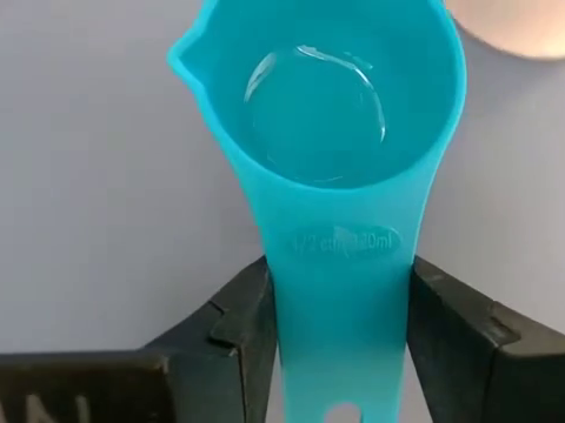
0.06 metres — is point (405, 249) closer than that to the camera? no
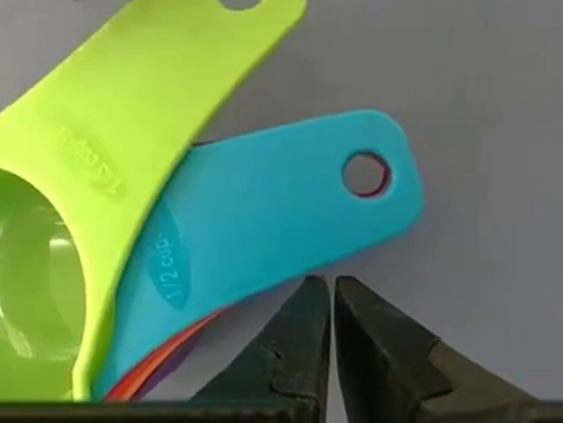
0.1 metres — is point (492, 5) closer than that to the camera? no
